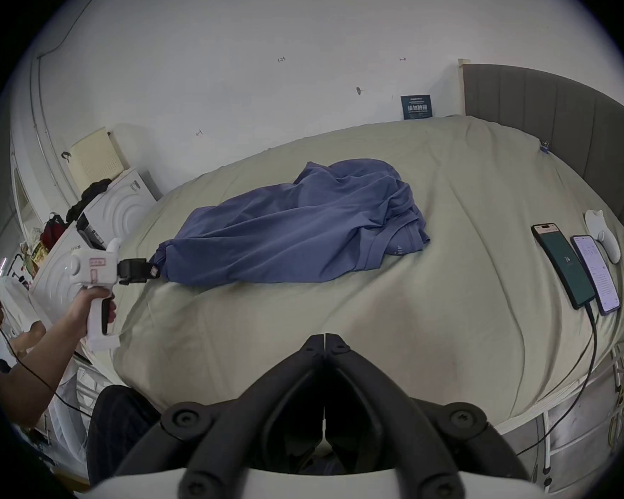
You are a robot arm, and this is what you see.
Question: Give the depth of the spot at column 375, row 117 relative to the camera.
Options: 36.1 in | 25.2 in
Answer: 36.1 in

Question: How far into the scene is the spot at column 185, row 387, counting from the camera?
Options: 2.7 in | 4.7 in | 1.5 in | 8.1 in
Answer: 8.1 in

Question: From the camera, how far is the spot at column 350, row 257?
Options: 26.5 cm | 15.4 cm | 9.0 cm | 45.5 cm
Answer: 26.5 cm

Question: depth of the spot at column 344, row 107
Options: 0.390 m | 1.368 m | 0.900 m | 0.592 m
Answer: 0.900 m

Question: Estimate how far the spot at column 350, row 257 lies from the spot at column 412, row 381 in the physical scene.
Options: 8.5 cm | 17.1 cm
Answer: 17.1 cm

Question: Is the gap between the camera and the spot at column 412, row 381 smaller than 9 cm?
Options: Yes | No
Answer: No

